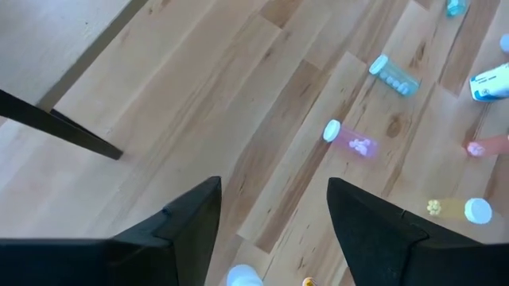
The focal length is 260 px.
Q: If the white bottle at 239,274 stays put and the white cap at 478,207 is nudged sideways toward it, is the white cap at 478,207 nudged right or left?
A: left
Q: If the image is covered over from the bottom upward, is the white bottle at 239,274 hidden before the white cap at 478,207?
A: yes
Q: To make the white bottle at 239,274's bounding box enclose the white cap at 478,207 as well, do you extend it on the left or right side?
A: right
